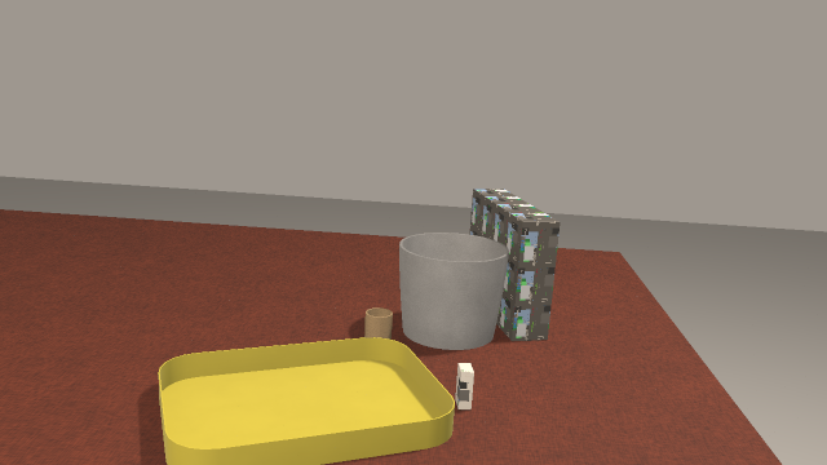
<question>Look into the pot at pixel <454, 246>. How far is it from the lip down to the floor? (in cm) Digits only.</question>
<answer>14</answer>
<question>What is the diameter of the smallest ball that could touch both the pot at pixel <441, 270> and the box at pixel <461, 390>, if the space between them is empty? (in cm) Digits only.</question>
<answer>16</answer>
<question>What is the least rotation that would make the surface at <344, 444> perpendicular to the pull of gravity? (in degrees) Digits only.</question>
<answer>90</answer>
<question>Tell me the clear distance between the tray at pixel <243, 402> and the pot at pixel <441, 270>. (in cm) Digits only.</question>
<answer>8</answer>
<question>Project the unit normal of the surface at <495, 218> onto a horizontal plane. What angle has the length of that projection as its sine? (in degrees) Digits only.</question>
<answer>90</answer>
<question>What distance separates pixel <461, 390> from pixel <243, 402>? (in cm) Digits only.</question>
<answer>28</answer>
